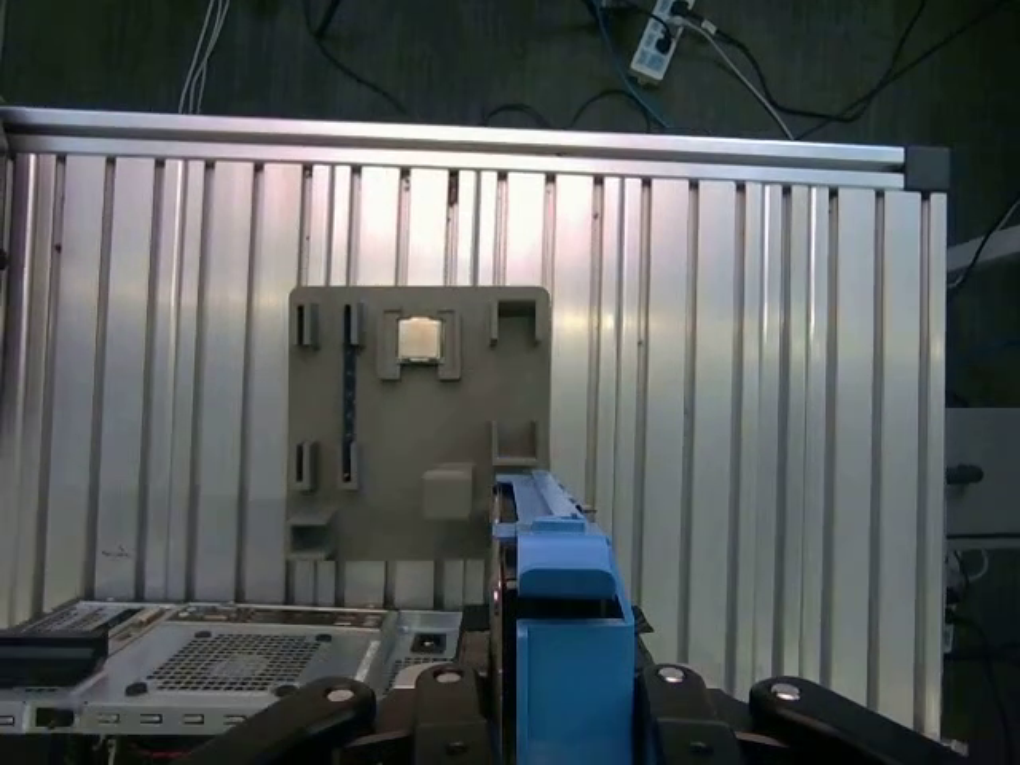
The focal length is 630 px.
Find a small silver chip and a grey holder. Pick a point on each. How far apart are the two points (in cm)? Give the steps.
Small silver chip: pixel (419, 333), depth ~ 49.3 cm
Grey holder: pixel (419, 383), depth ~ 50.3 cm
Gap across the image ~ 3.8 cm
Depth gap = 50.3 - 49.3 = 1.0 cm
Distance = sqrt(gap across the image**2 + depth gap**2) = sqrt(3.8**2 + 1.0**2) = 3.9 cm
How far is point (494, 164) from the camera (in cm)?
52.0
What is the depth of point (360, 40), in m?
1.37
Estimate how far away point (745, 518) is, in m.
0.52
